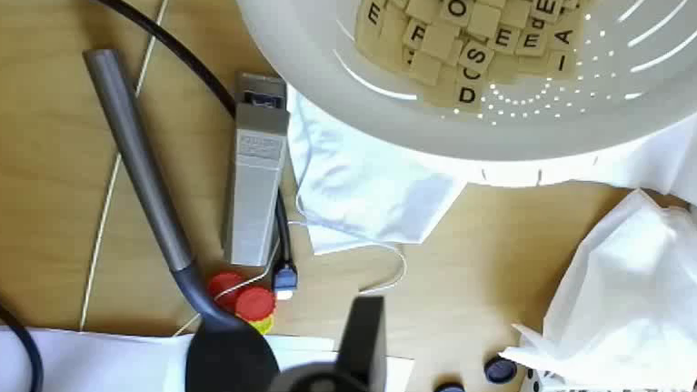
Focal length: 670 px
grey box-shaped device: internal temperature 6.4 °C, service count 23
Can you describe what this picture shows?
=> A cluttered wooden surface is seen from above, with a white container of lettered pieces, a dark long-handled utensil, a grey box-shaped device, cables, small round red objects and crumpled white material.
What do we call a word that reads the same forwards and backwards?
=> A word that reads the same in both directions is called a palindrome.
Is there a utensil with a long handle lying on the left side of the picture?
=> Yes, a dark utensil with a long grey handle lies there.
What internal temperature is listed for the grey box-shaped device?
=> 6.4 °C
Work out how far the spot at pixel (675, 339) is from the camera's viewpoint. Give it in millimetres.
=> 539
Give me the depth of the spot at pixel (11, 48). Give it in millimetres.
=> 456
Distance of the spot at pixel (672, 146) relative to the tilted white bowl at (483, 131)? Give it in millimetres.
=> 323
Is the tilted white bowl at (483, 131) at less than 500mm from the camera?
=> Yes.
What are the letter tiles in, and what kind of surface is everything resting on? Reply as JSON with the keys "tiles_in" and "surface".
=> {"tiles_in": "white colander", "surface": "wooden tabletop"}
